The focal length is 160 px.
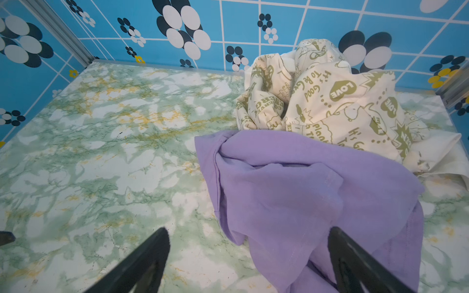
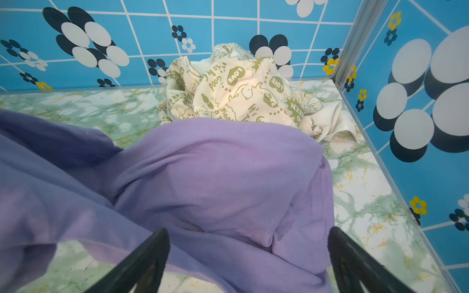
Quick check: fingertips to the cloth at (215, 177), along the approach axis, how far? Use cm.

Approx. 10.2 cm.

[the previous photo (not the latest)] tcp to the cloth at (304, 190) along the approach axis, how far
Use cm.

7.5 cm more.

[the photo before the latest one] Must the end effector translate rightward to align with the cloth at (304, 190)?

Yes

